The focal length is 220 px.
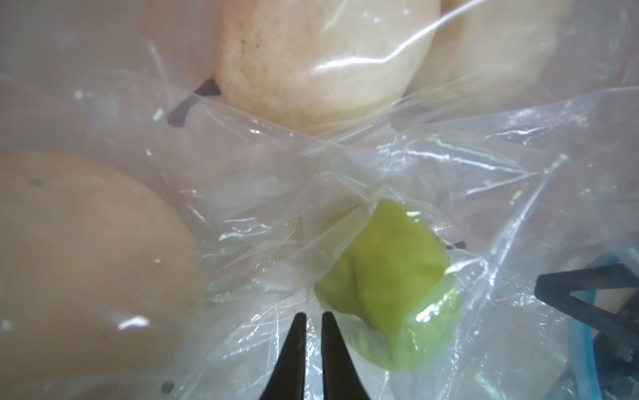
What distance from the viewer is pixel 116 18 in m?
0.094

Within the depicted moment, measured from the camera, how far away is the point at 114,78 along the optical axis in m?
0.095

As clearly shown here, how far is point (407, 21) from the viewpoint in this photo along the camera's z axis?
70 millimetres

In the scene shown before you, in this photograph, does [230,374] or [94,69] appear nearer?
[94,69]

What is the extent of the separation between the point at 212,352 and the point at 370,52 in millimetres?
148

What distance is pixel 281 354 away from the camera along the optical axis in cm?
7.1

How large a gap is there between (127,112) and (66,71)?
0.024 metres

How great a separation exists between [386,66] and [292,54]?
0.031 metres

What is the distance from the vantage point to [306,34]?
60 millimetres

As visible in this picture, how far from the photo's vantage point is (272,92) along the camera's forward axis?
0.071 meters

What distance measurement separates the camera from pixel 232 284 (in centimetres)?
12.0

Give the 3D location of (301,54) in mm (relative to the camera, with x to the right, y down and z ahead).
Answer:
(-4, -38, 64)

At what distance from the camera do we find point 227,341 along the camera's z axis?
4.80 inches

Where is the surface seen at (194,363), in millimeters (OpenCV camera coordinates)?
(-63, 81, 116)

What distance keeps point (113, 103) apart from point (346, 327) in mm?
139

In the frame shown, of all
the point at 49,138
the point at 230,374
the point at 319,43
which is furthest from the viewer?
the point at 230,374

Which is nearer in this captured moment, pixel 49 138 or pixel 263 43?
pixel 263 43
